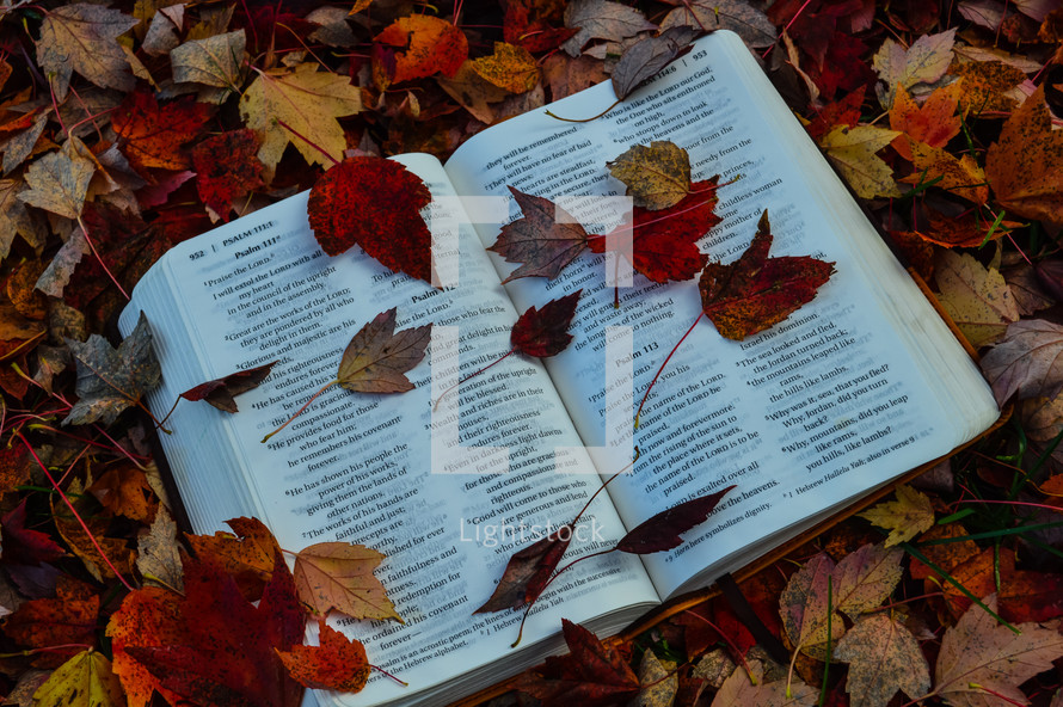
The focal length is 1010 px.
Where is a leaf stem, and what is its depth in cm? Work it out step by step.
Pixel: (663, 366)
Opposite edges: (636, 428), (700, 312)
Span in the image = √((700 − 636)² + (428 − 312)²) = 132 px
True span ≈ 5.1 cm
Distance from the camera = focal length × true span / span in the image = 1010 × 5.1 / 132 = 39.0 cm
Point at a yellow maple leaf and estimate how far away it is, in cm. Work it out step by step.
Pixel: (300, 112)
Opposite edges: (240, 116), (361, 109)
Span in the image = √((361 − 240)² + (116 − 109)²) = 121 px
True span ≈ 5.2 cm
Distance from the camera = focal length × true span / span in the image = 1010 × 5.2 / 121 = 43.4 cm
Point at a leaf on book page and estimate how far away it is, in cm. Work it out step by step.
Pixel: (665, 235)
Opposite edges: (591, 251), (714, 211)
Span in the image = √((714 − 591)² + (251 − 211)²) = 129 px
True span ≈ 5.1 cm
Distance from the camera = focal length × true span / span in the image = 1010 × 5.1 / 129 = 39.9 cm
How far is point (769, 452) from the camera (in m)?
0.383
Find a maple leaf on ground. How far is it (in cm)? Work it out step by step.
Pixel: (1028, 163)
Opposite edges: (1027, 98), (1030, 217)
Span in the image = √((1030 − 1027)² + (217 − 98)²) = 119 px
True span ≈ 4.7 cm
Distance from the camera = focal length × true span / span in the image = 1010 × 4.7 / 119 = 39.9 cm
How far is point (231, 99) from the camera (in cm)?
44.5
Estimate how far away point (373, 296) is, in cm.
39.8
